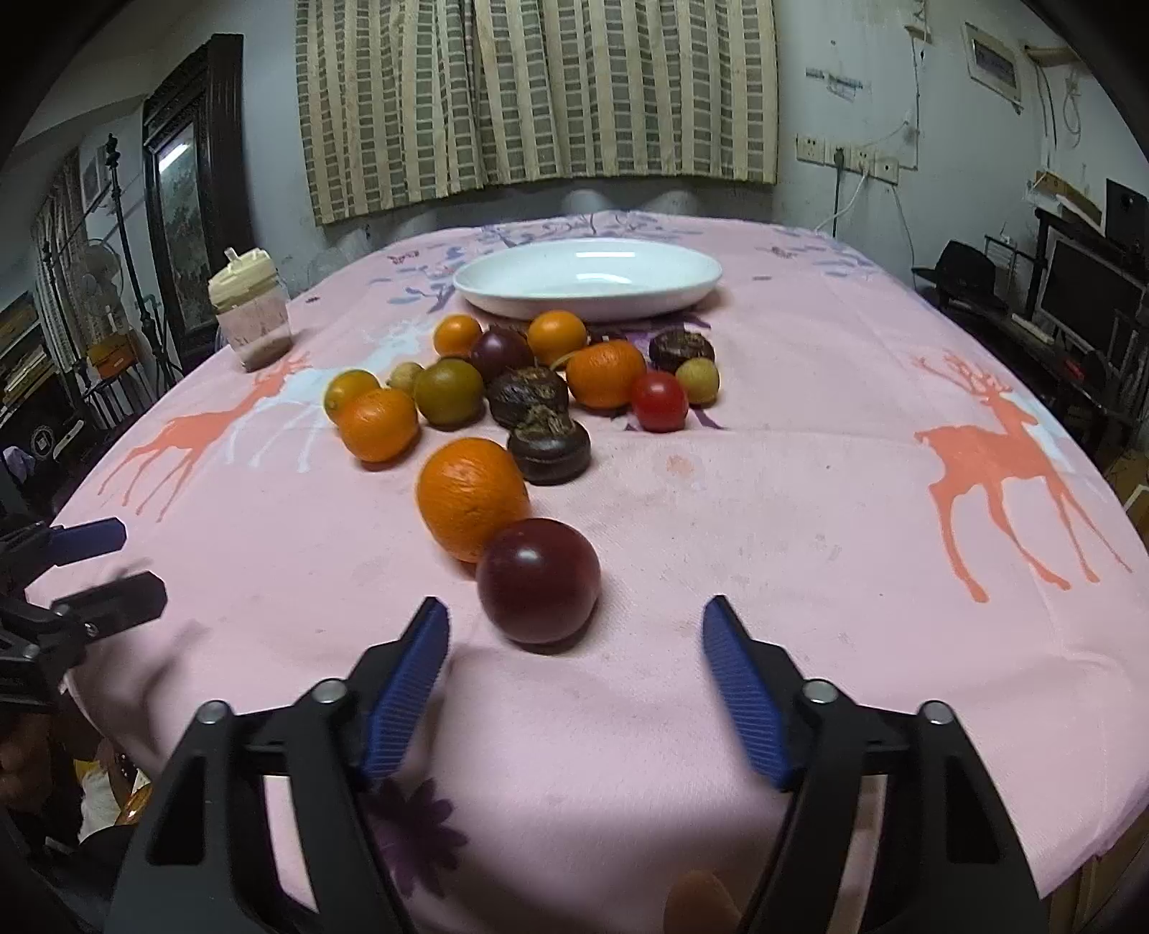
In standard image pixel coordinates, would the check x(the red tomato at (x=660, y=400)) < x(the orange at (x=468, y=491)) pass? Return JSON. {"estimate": "no"}
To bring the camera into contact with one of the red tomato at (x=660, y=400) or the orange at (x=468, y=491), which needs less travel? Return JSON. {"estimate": "the orange"}
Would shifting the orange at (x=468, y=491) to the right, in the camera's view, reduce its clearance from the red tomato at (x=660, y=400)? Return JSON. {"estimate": "yes"}
